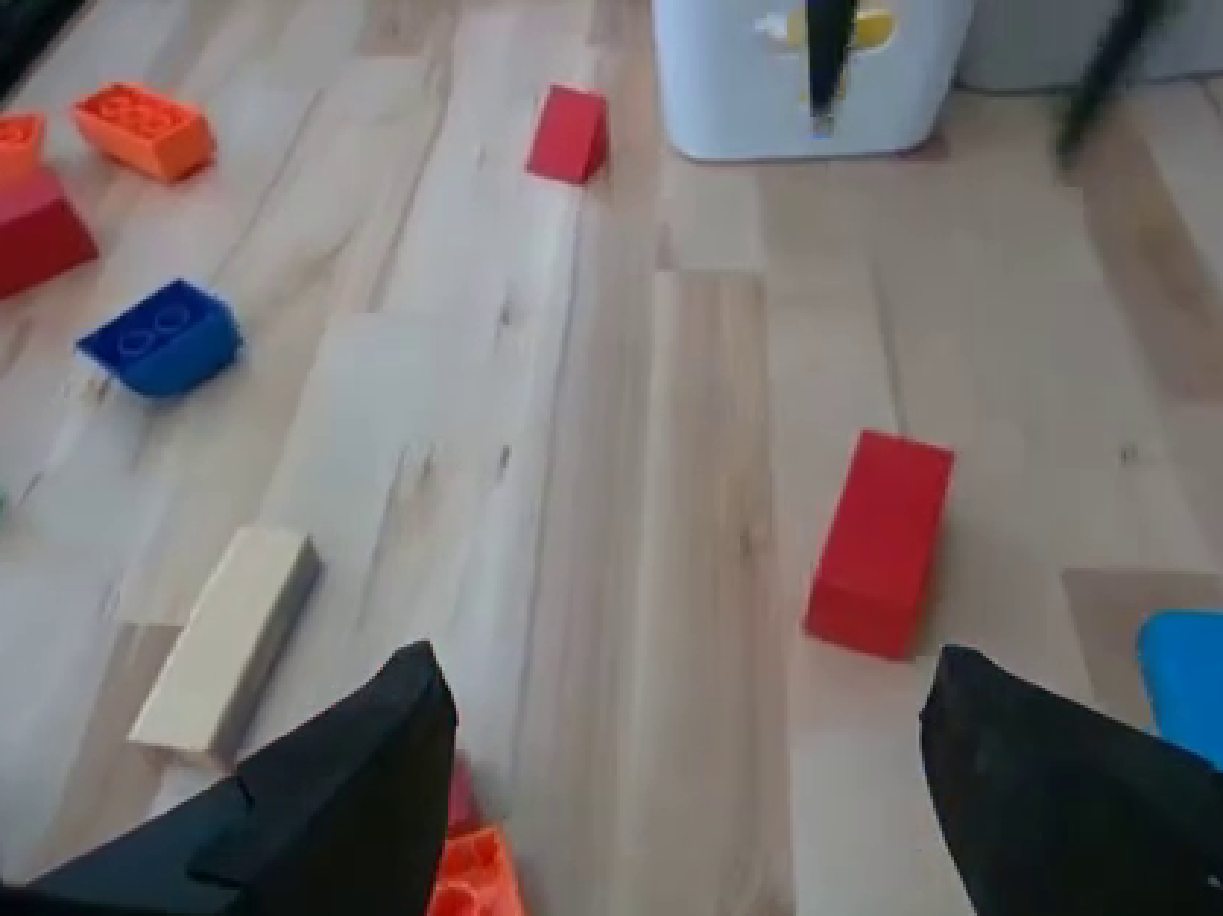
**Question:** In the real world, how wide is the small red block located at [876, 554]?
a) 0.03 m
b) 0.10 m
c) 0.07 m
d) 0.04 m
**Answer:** a

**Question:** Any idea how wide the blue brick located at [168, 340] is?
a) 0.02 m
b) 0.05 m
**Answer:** b

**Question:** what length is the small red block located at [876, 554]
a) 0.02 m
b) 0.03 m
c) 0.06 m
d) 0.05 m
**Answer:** c

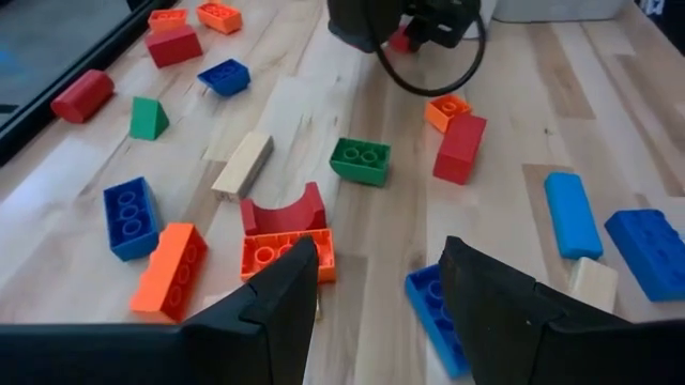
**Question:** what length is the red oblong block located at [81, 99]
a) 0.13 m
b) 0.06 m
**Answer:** b

